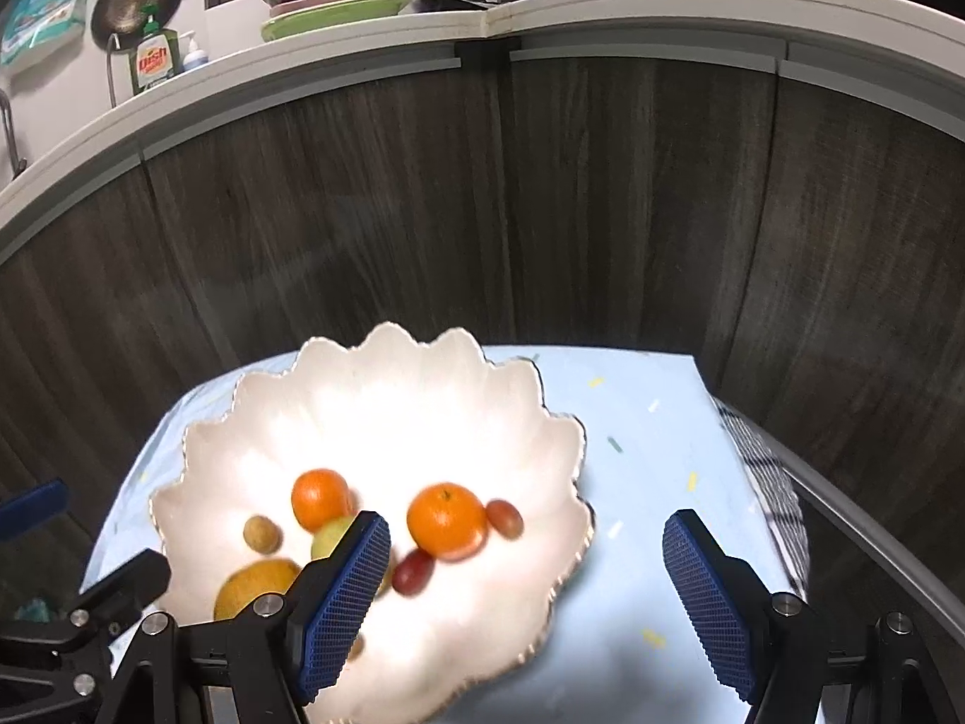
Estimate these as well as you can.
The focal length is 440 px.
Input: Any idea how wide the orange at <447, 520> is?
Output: Approx. 47 millimeters
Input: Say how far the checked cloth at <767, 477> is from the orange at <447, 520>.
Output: Approx. 224 millimeters
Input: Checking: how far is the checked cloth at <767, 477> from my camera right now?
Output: Approx. 279 millimeters
